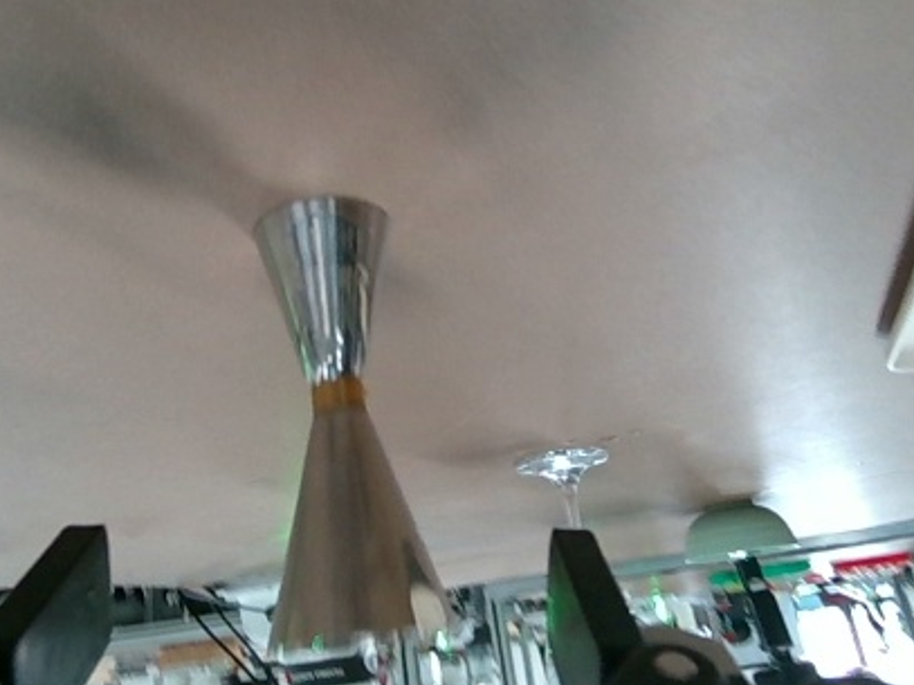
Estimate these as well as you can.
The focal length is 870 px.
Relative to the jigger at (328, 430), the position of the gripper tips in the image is lower.
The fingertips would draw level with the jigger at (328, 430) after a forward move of 66 mm.
